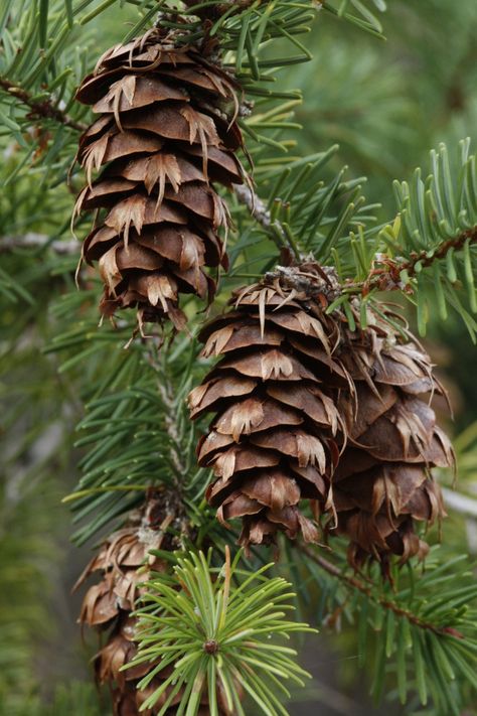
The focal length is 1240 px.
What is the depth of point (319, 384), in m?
0.274
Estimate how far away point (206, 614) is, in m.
0.262
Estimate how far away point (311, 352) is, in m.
0.272
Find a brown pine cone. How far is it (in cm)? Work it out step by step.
Position in the image: (157, 174)
Edges: (153, 321), (161, 33)
Size in the image = √((161 - 153)² + (321 - 33)²) = 288 px
True size ≈ 6.2 cm
Depth = focal length × true size / size in the image = 1240 × 6.2 / 288 = 26.7 cm
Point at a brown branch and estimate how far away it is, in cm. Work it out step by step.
Position in the image: (374, 597)
Edges: (300, 549), (463, 637)
Size in the image = √((463 - 300)² + (637 - 549)²) = 185 px
True size ≈ 4.9 cm
Depth = focal length × true size / size in the image = 1240 × 4.9 / 185 = 32.8 cm
